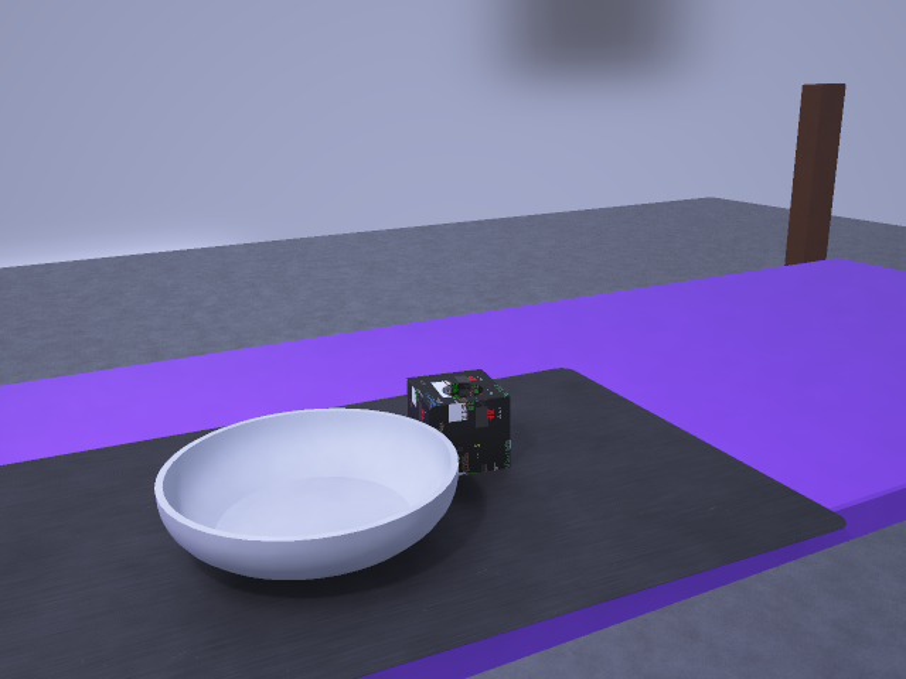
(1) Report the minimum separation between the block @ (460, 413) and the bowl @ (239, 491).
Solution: 0.8 cm.
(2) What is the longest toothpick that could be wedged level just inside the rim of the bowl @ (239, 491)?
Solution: 16.9 cm.
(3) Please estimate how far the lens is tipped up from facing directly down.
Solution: 73 deg.
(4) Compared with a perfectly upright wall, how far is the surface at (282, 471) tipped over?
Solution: 56 deg.
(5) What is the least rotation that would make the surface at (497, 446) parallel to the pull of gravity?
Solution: 0 deg.
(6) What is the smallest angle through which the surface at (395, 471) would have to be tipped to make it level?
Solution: 37 deg.
